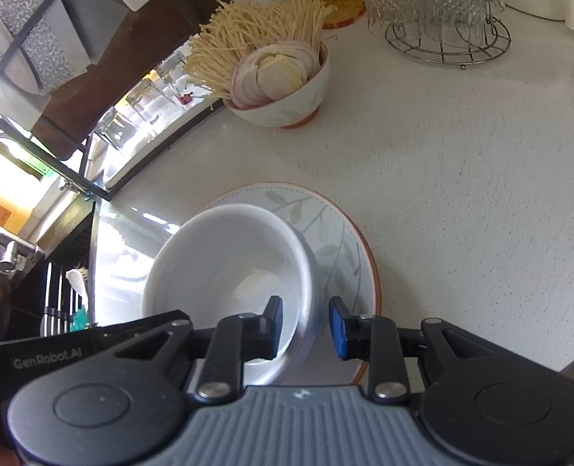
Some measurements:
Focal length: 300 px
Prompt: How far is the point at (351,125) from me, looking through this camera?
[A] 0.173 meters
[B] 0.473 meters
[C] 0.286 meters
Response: C

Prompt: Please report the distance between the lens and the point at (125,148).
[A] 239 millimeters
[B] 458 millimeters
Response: B

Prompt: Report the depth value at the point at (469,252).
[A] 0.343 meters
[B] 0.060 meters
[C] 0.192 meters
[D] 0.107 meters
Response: C

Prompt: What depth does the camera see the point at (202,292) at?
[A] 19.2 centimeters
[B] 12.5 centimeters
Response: A

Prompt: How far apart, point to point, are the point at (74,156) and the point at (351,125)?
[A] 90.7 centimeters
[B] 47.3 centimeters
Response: B

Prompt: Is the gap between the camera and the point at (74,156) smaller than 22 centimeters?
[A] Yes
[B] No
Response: B

